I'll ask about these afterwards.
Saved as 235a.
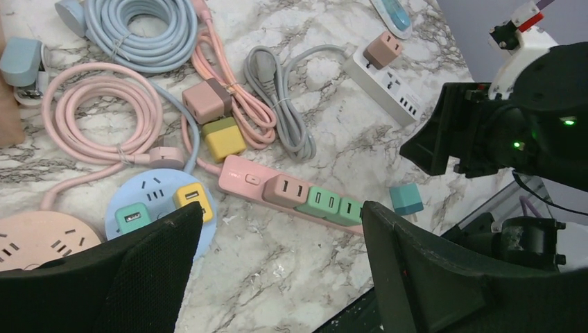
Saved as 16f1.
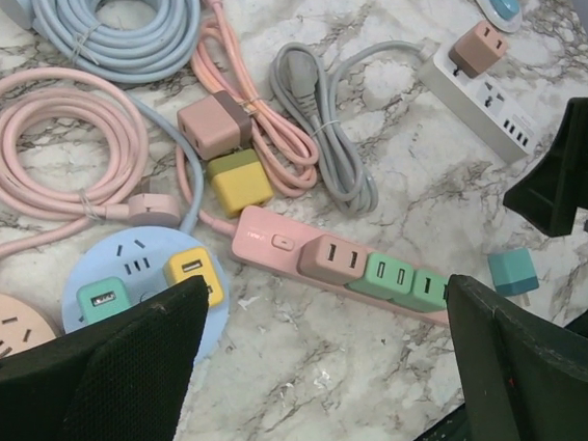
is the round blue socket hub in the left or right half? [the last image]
Left
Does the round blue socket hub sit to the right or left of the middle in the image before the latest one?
Left
